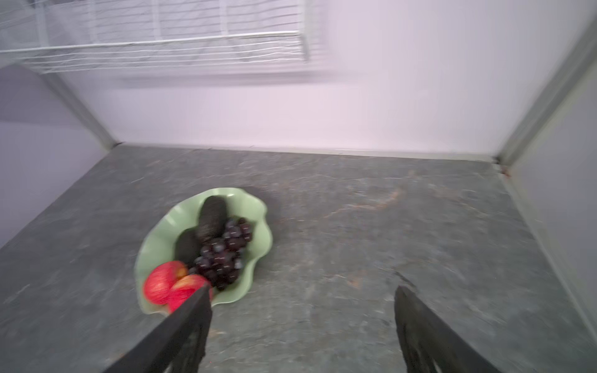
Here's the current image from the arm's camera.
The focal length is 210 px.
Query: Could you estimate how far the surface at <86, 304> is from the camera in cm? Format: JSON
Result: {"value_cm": 37.4}
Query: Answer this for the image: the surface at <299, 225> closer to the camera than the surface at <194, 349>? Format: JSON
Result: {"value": false}
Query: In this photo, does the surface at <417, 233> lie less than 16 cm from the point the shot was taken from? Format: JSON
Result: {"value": false}
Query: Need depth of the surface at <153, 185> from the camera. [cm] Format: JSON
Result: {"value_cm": 56.0}
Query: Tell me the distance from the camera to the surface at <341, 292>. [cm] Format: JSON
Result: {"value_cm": 34.1}
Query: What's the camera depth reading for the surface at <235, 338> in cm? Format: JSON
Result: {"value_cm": 31.6}
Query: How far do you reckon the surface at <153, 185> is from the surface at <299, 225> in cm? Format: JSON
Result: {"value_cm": 42.0}
